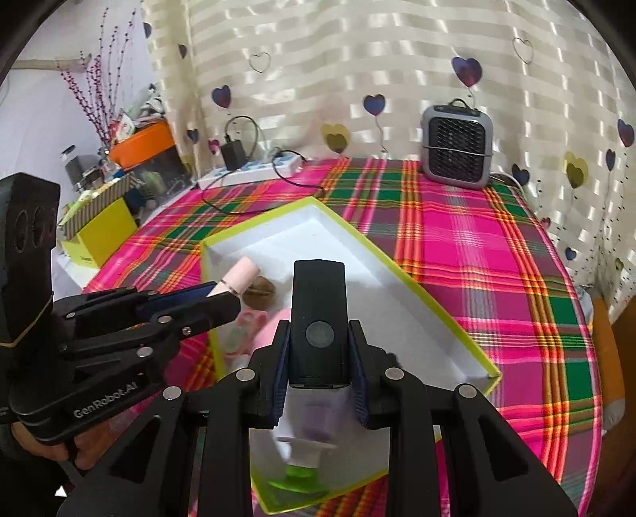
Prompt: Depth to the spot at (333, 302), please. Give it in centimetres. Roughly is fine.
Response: 12 centimetres

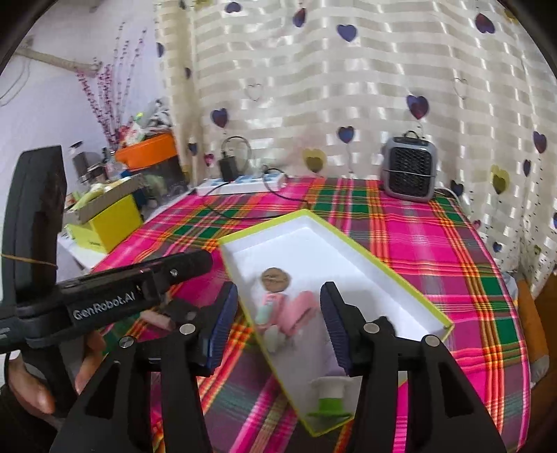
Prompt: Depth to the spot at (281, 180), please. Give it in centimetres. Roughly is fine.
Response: 55 centimetres

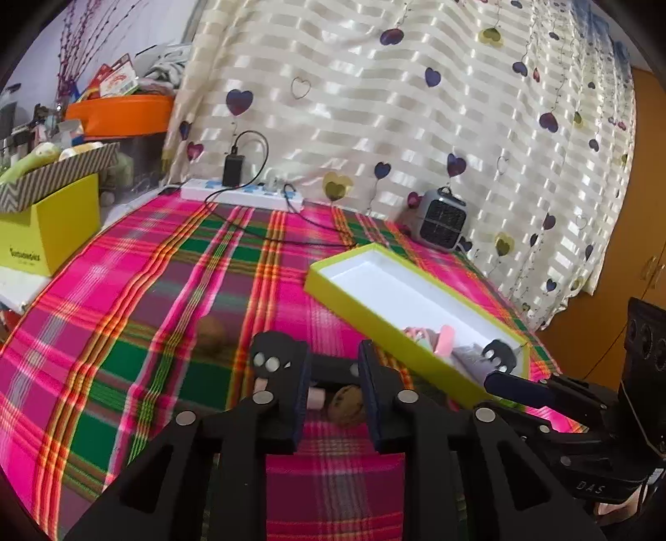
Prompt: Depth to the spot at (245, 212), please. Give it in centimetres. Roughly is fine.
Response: 45 centimetres

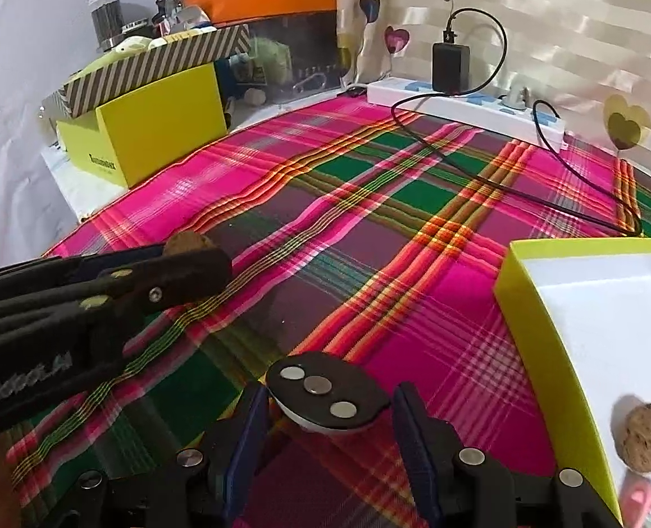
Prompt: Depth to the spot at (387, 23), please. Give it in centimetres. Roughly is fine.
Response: 45 centimetres

